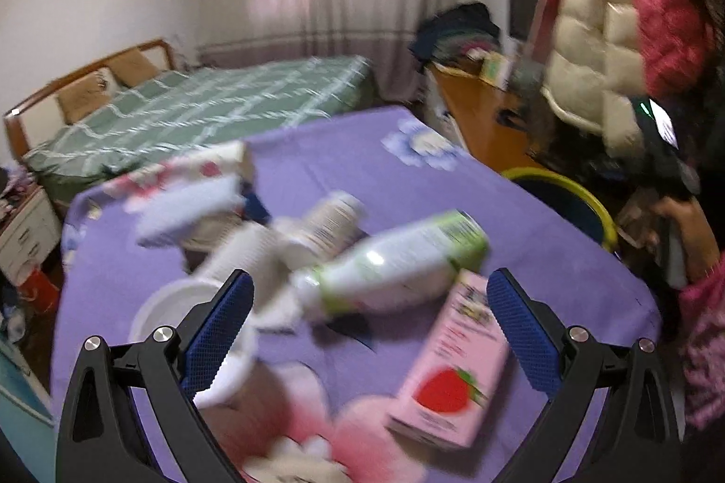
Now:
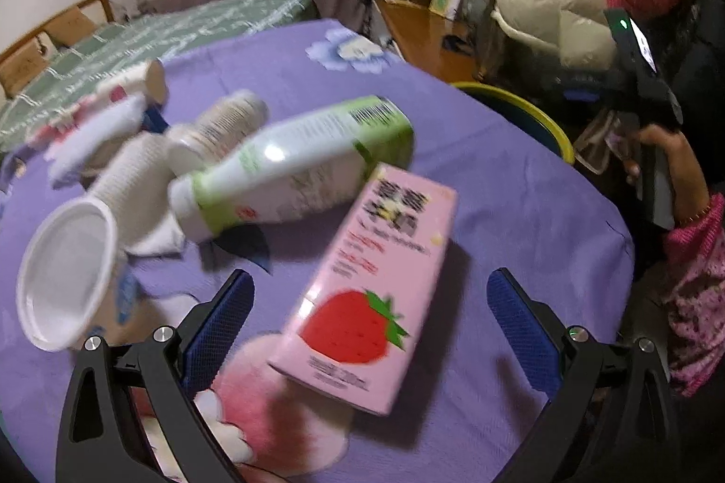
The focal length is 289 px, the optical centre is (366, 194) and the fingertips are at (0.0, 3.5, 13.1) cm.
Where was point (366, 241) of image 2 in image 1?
[457, 332]
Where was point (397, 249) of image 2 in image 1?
[478, 339]
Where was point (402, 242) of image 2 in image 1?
[482, 334]
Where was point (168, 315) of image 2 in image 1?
[284, 378]
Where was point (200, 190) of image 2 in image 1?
[325, 289]
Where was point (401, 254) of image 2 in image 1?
[481, 342]
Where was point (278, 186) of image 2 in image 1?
[390, 289]
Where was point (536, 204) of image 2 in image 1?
[580, 290]
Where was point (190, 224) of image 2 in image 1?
[312, 313]
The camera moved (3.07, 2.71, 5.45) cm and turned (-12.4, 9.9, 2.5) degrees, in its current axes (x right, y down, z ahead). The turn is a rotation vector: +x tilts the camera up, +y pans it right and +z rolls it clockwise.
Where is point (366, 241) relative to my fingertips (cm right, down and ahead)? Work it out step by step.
Same point in image 1: (457, 332)
Lens distortion: too large to triangulate
Depth ≈ 12.9 cm
Right of the camera = (x − centre x) × depth ÷ focal length = (366 − 366) × 12.9 ÷ 289 = 0.0 cm
Down from the camera = (y − centre y) × depth ÷ focal length = (241 − 194) × 12.9 ÷ 289 = 2.1 cm
From the fingertips = (right, down, depth) − fingertips = (0.0, 2.1, 12.9) − (0.0, 3.5, 13.1) = (0.0, -1.4, -0.2) cm
Between the fingers? maybe
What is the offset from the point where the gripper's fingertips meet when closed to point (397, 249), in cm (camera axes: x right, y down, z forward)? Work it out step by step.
Same point in image 1: (478, 339)
Lens distortion: too large to triangulate
Depth ≈ 12.8 cm
Right of the camera = (x − centre x) × depth ÷ focal length = (397 − 366) × 12.8 ÷ 289 = 1.4 cm
Down from the camera = (y − centre y) × depth ÷ focal length = (249 − 194) × 12.8 ÷ 289 = 2.4 cm
From the fingertips = (right, down, depth) − fingertips = (1.4, 2.4, 12.8) − (0.0, 3.5, 13.1) = (1.4, -1.1, -0.3) cm
Between the fingers? maybe
